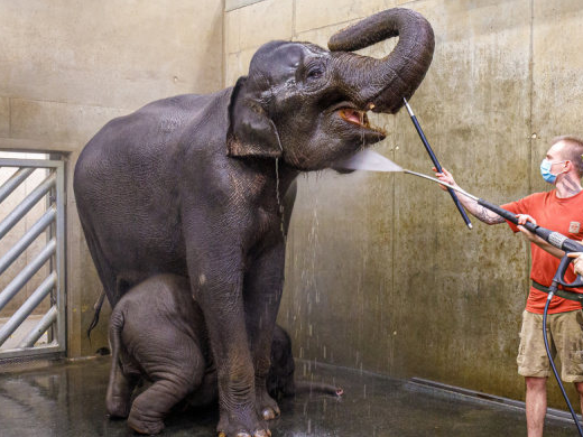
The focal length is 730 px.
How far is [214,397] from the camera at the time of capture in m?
4.78

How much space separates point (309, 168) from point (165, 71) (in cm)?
343

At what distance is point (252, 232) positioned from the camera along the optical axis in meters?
4.33

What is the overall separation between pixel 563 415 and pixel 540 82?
2.14m

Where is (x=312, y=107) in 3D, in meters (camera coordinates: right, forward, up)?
(0.12, 4.04, 0.61)

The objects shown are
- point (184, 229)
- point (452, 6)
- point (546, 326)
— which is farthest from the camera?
point (452, 6)

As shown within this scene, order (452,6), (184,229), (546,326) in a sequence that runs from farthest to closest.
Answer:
1. (452,6)
2. (184,229)
3. (546,326)

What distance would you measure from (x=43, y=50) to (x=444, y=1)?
339cm

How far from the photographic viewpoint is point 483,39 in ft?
16.5

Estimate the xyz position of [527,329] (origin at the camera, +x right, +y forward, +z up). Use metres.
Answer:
(1.18, 3.56, -0.56)

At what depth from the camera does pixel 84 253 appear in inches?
261

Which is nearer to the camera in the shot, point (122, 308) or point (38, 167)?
point (122, 308)

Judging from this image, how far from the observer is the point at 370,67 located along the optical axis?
12.6 feet

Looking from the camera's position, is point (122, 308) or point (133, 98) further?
point (133, 98)

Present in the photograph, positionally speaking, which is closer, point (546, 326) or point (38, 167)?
point (546, 326)

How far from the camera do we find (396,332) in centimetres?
562

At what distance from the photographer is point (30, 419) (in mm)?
4688

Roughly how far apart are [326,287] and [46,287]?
2.44 m

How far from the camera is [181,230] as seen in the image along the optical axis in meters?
4.71

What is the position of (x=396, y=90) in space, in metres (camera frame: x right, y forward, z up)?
(0.54, 3.77, 0.66)

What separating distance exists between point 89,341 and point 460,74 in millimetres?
3874

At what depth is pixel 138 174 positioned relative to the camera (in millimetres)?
4953

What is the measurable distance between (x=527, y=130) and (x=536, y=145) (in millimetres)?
121
